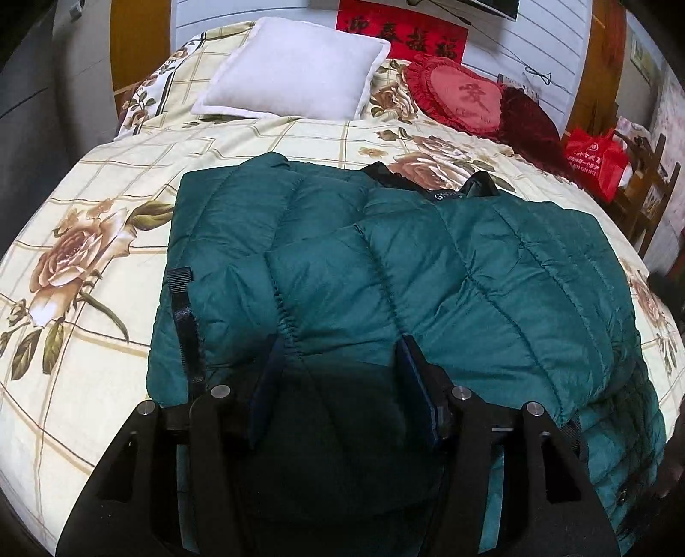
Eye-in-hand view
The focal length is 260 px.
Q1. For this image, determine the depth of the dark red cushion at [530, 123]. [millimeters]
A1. 731 mm

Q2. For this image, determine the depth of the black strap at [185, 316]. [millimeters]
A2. 106 mm

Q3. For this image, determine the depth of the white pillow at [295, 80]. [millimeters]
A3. 467 mm

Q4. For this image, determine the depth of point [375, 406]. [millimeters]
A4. 97 mm

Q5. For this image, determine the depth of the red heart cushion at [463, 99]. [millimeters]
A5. 700 mm

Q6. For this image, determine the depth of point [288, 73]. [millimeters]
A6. 459 mm

